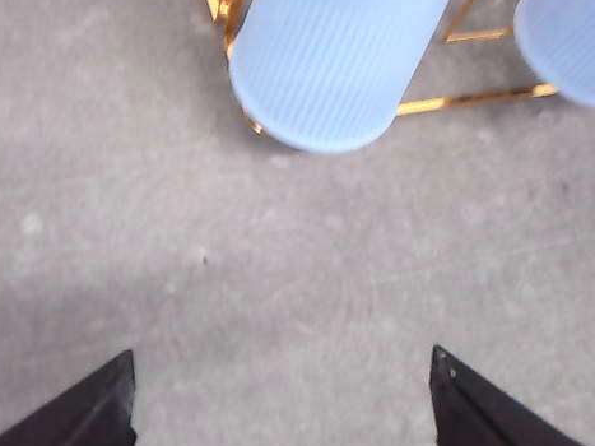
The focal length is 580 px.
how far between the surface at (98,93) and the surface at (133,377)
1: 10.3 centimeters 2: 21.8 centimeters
2
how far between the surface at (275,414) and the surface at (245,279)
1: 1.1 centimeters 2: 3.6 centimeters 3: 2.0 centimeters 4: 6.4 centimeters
4
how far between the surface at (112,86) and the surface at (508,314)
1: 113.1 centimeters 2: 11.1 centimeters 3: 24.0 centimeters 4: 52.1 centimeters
3
